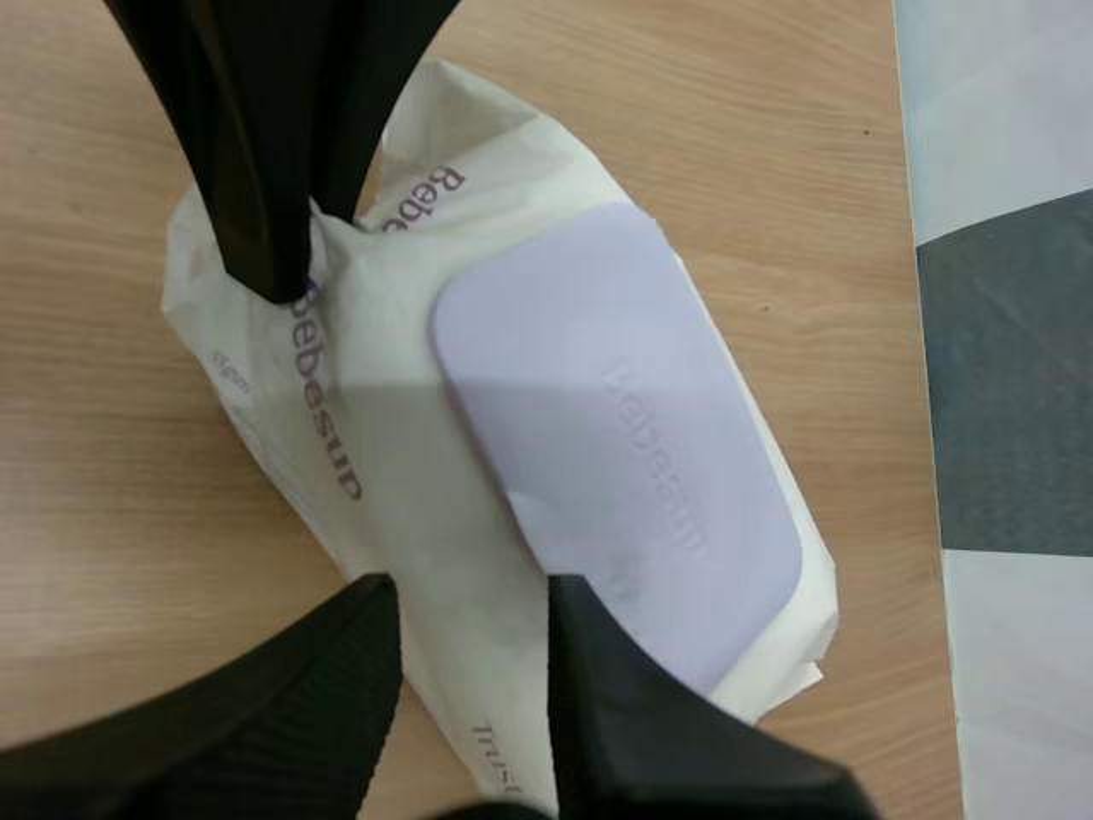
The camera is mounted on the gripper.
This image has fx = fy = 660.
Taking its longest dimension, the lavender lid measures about 11 cm.
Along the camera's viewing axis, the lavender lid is 14 cm out.
